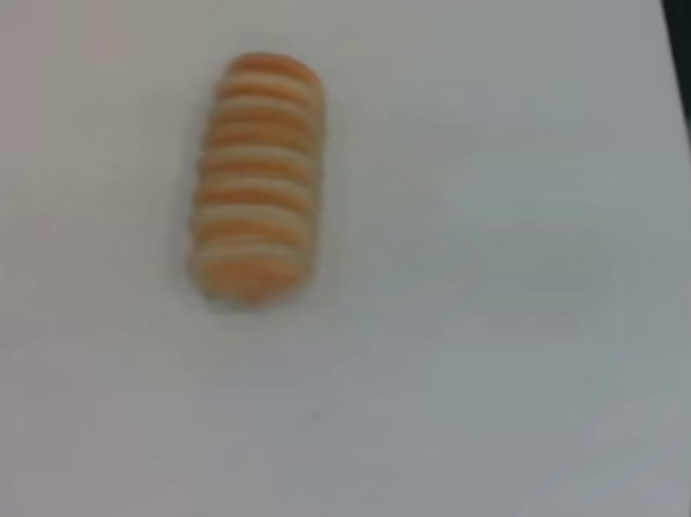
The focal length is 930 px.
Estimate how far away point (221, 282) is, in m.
0.45
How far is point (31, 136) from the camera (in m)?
0.50
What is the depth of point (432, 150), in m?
0.55
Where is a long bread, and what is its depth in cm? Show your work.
Location: (258, 177)
Endpoints: (247, 306), (269, 53)
Span in pixels = sqrt((269 - 247)**2 + (306 - 53)**2) = 254 px
Actual span ~ 14.1 cm
Depth = focal length * actual span / span in pixels = 930 * 14.1 / 254 = 51.6 cm
